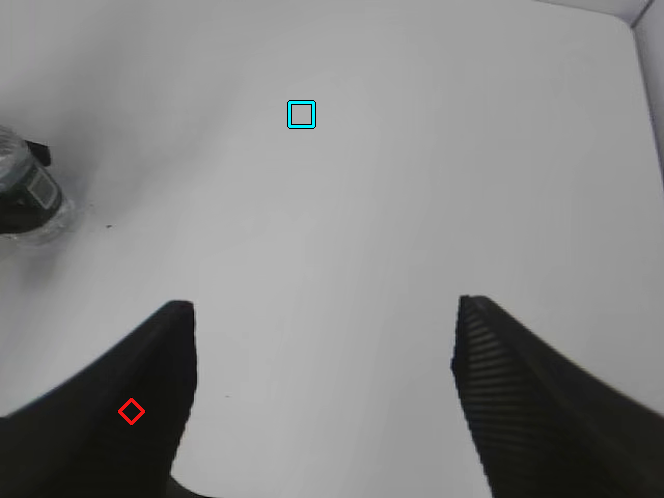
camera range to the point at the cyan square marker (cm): 51.6
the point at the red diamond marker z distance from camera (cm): 8.5
